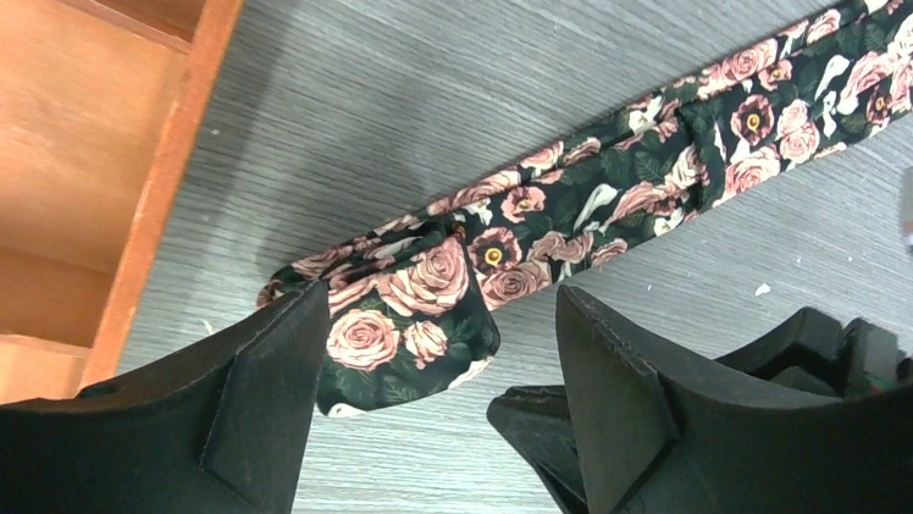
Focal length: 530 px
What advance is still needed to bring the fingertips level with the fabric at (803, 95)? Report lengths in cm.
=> Approx. 12.0 centimeters
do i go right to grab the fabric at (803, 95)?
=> Yes
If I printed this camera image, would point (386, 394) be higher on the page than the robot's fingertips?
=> No
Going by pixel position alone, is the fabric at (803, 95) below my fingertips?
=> No
